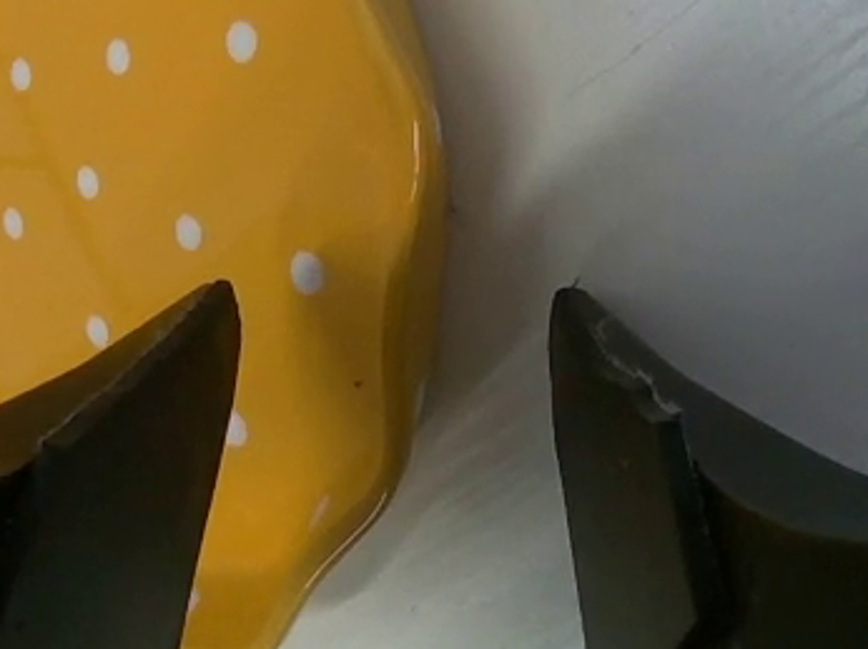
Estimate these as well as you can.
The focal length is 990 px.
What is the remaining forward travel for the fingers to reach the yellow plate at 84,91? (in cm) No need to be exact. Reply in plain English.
The approach depth from the fingertips to the yellow plate at 84,91 is about 6 cm.

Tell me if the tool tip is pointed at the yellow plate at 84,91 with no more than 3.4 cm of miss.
Nope.

